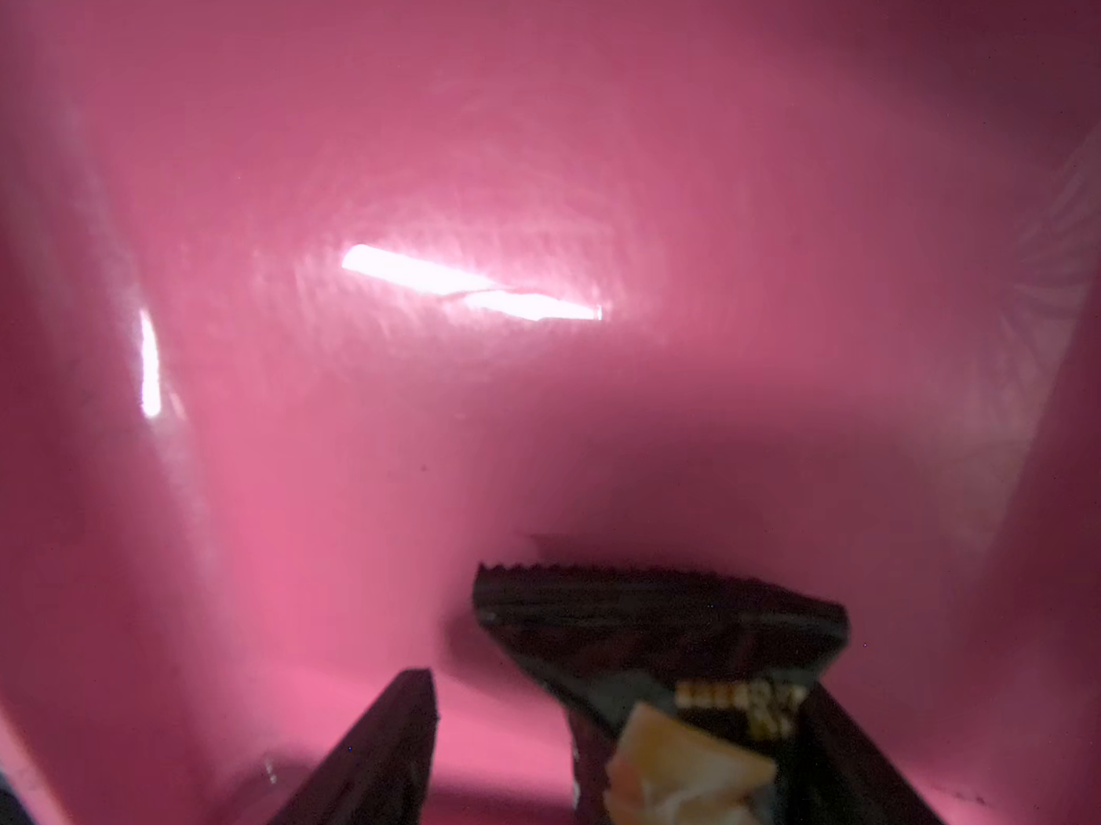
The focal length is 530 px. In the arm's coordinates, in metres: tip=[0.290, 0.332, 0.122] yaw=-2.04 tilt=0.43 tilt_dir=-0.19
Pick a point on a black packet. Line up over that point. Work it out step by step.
Black packet: pixel (683, 661)
Where the gripper would land: (602, 695)
Offset right in the picture ≈ 0.014 m
Offset up in the picture ≈ 0.017 m
Picture right, in the arm's axes = (cos(yaw), sin(yaw)) = (cos(-2.04), sin(-2.04)) = (-0.452, -0.892)
Picture up, in the arm's axes = (-sin(yaw), cos(yaw)) = (0.892, -0.452)
Move = offset right · picture right + offset up · picture up = 0.014 · (-0.452, -0.892) + 0.017 · (0.892, -0.452) = (0.009, -0.020) m
New position = tip + move = (0.290, 0.332) + (0.009, -0.020) = (0.299, 0.312) m
Distance to move = √(0.009² + (-0.020)²) = 0.022 m
Already lined up (within 0.02 m)? 0.022 ≥ 0.02, so no
